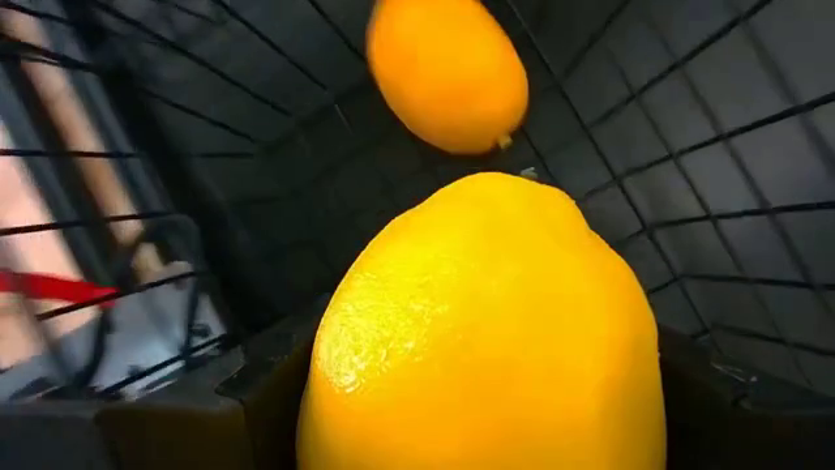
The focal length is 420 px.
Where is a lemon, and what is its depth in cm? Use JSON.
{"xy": [489, 341], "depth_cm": 6.3}
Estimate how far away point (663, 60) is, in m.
0.197
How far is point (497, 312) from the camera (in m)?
0.065
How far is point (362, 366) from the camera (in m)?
0.065
